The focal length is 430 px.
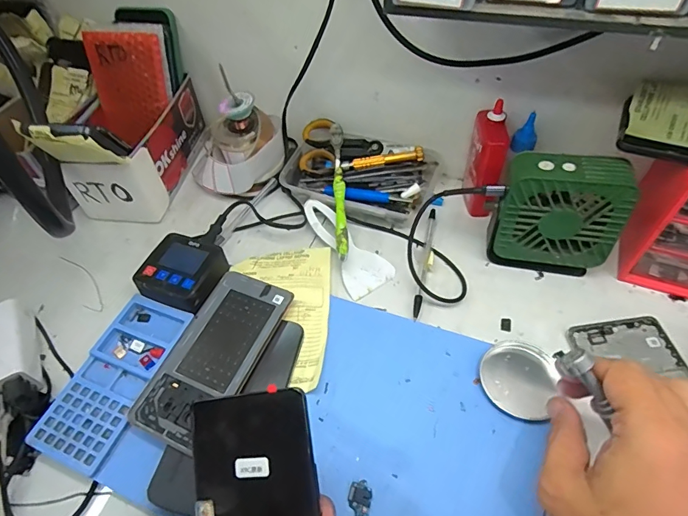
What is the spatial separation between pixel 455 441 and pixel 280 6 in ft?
1.791

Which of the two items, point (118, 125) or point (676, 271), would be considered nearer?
point (676, 271)

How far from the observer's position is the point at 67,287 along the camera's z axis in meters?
0.449

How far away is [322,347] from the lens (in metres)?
0.384

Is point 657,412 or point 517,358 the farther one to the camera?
point 517,358

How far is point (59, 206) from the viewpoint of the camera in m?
0.401

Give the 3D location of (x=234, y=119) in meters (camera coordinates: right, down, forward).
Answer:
(-0.125, -0.157, 0.485)

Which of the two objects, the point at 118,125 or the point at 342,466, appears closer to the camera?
the point at 342,466

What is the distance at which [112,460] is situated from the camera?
32.8 cm

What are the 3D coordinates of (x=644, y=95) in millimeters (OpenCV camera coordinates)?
(246, -133, 377)

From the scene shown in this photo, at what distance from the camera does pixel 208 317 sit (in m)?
0.391

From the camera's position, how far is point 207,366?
14.28 inches

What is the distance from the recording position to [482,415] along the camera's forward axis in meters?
0.348

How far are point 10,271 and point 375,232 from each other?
1.392 ft

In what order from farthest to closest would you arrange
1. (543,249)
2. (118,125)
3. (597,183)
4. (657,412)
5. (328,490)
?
1. (118,125)
2. (543,249)
3. (597,183)
4. (328,490)
5. (657,412)

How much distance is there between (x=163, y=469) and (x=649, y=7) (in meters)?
0.430

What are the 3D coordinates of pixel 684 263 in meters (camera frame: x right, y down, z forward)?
(0.290, 0.005, 0.396)

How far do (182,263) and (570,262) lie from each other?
36.8 centimetres

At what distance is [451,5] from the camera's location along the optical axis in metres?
0.273

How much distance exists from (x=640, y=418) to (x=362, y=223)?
1.036ft

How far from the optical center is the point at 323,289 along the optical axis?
1.401ft

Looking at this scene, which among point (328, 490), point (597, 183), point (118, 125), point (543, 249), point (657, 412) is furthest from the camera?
point (118, 125)

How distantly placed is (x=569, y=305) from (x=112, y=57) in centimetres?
53.5
